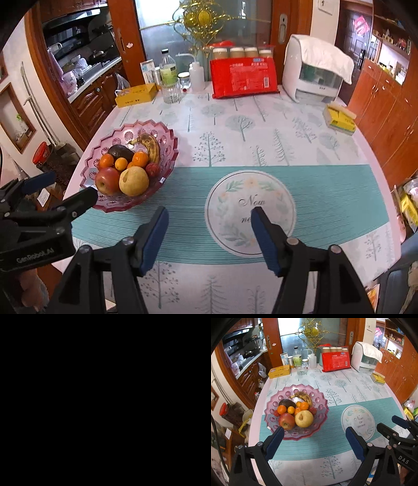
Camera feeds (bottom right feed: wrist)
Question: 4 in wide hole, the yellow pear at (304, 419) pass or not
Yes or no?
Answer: Yes.

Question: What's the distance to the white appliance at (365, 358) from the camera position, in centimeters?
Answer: 48.8 cm.

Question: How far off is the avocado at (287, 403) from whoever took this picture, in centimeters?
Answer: 34.2 cm.

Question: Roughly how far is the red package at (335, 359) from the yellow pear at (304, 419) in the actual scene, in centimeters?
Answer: 52.0 cm.

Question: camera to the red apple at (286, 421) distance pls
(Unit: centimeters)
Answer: 27.3 cm.

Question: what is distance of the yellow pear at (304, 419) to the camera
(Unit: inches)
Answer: 11.2 in.

